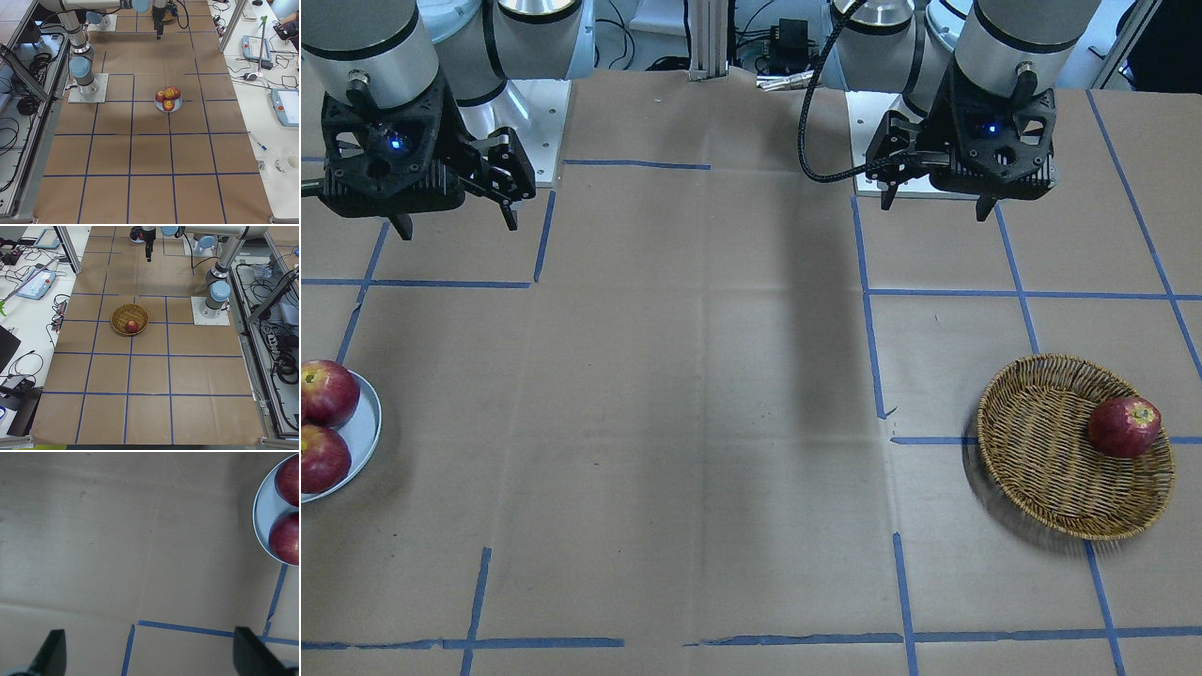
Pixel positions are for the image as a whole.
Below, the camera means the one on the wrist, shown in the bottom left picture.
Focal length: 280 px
How far does the hand have to reach forward to get level with the plate at column 263, row 511? 11.5 inches
If I want the fingers aimed exactly at the plate at column 263, row 511, how do I shift them without going forward? Right by 8.0 inches, then up by 2.7 inches
